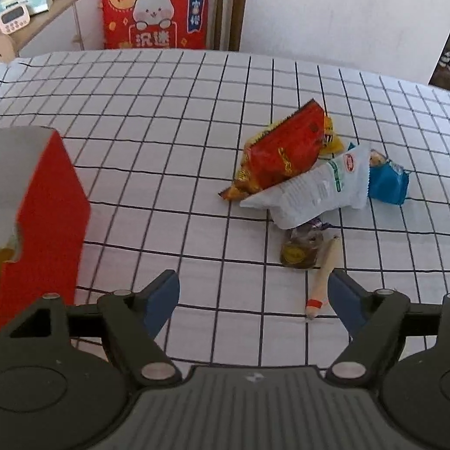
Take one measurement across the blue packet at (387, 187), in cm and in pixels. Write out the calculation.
Physical size ~ 4.5 cm
Endpoints: (385, 202), (391, 160)
Size in the image = sqrt((391 - 385)**2 + (202 - 160)**2) = 42 px
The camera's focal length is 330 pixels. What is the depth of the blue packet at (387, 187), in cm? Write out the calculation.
Depth = focal length * physical size / size in the image = 330 * 4.5 / 42 = 35.4 cm
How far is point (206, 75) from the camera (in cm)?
46.5
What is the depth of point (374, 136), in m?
0.41
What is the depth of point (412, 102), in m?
0.48
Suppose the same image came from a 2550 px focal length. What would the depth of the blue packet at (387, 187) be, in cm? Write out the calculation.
Depth = focal length * physical size / size in the image = 2550 * 4.5 / 42 = 273.2 cm
